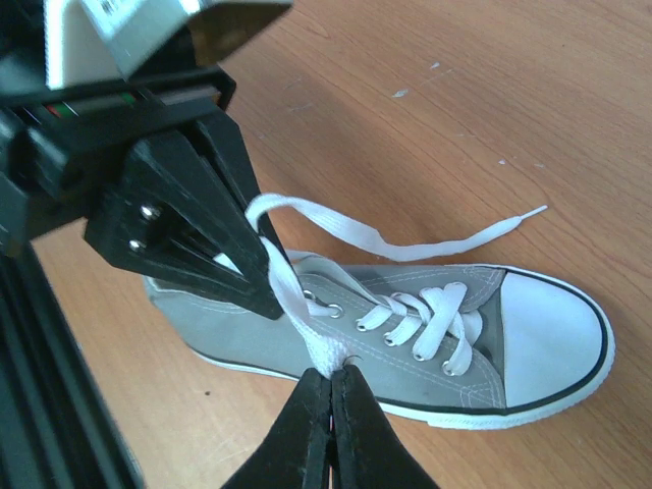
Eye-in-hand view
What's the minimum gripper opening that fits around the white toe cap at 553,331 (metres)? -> 0.048
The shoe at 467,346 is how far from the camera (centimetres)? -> 19.5
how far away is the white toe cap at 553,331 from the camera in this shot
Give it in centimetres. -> 19.9
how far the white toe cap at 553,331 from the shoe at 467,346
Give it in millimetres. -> 46
